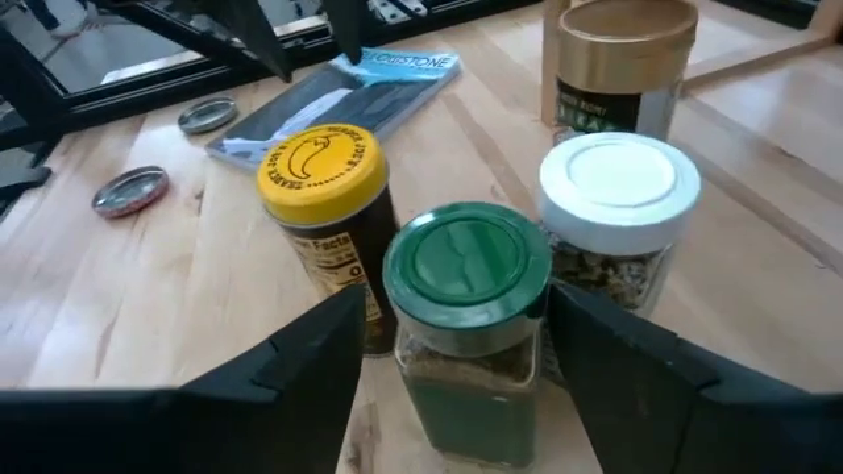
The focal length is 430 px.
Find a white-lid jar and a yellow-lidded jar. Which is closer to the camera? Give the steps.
White-lid jar: at (619, 179), depth ≈ 12.5 cm
Yellow-lidded jar: at (323, 175), depth ≈ 15.0 cm
Comparison: 12.5 < 15.0
Closer to the camera: white-lid jar
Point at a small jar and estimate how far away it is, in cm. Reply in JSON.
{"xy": [466, 263], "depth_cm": 11.0}
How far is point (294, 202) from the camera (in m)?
0.145
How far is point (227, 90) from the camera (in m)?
0.495
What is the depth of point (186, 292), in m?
0.272
